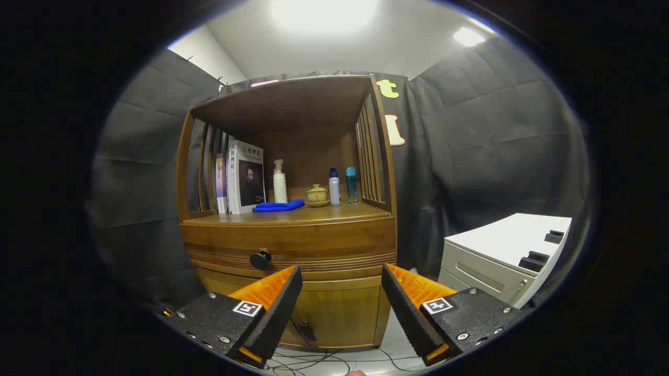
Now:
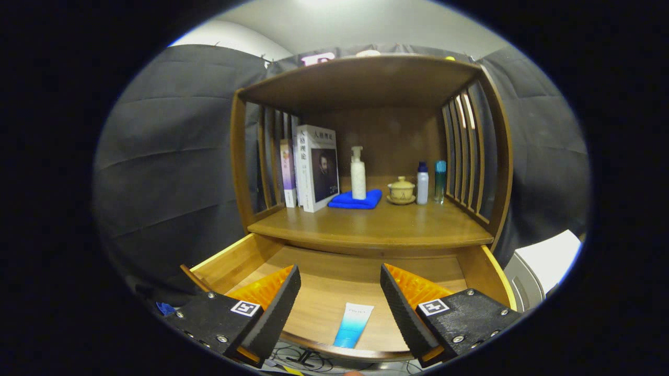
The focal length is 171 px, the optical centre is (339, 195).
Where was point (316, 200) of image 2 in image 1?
[242, 204]
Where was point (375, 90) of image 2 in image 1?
[294, 110]
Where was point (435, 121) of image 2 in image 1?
[349, 136]
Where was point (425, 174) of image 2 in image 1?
[336, 178]
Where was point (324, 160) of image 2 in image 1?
[250, 171]
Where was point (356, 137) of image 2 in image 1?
[282, 154]
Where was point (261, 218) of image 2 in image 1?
[196, 218]
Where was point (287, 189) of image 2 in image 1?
[219, 197]
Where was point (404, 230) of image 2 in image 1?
[310, 216]
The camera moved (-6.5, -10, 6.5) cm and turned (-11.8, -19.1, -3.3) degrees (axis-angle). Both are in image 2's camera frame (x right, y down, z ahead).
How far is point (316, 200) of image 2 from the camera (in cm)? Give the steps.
Match in image 1: (242, 204)
Lens distortion: too large to triangulate
Depth by eye: about 47.7 cm
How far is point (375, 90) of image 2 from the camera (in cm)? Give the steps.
Match in image 1: (294, 110)
Lens distortion: too large to triangulate
Depth by eye: about 36.2 cm
